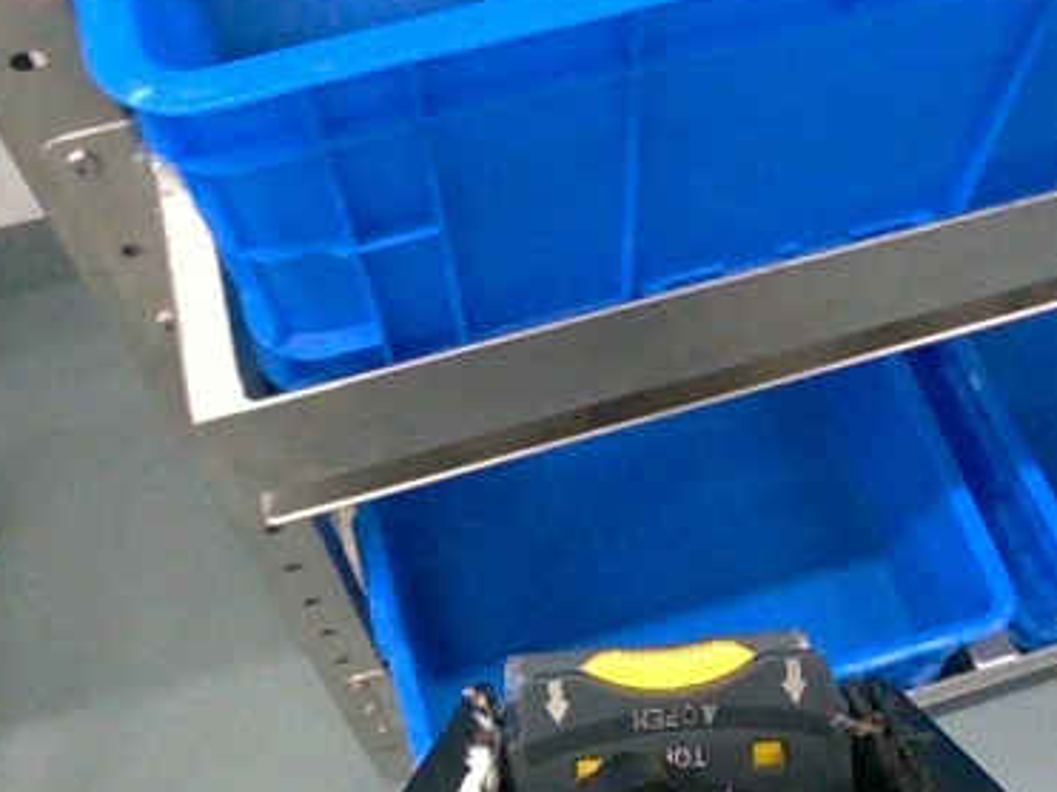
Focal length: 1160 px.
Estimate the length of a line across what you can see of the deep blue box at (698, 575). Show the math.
Physical span ≈ 42.3 cm
Endpoints: (386, 660), (972, 502)
Span in pixels = √((972 − 386)² + (660 − 502)²) = 607 px
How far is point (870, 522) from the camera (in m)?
0.95
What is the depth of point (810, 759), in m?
0.09
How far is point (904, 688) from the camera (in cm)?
89.4
